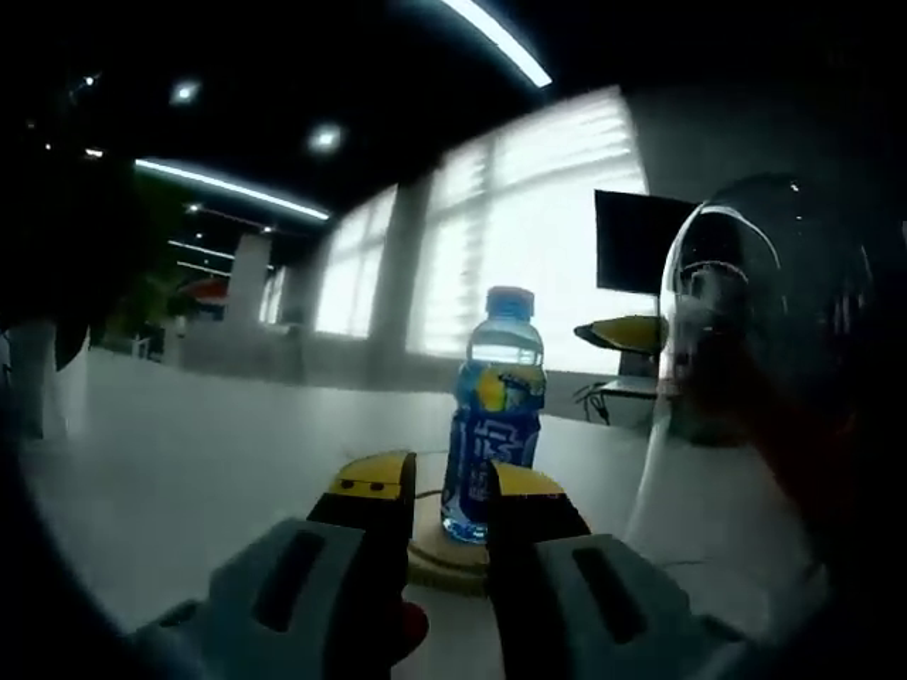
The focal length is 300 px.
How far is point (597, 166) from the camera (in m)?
1.486
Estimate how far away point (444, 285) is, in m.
2.237
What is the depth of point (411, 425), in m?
0.682
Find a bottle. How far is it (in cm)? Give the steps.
Location: (499, 393)
Opposite edges: (457, 410), (538, 420)
Size in pixels = sqrt((538 - 457)^2 + (420 - 410)^2) = 82 px
Actual size ≈ 6.1 cm
Depth = focal length * actual size / size in pixels = 300 * 6.1 / 82 = 22.3 cm
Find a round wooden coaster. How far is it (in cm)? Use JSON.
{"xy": [448, 565], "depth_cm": 16.4}
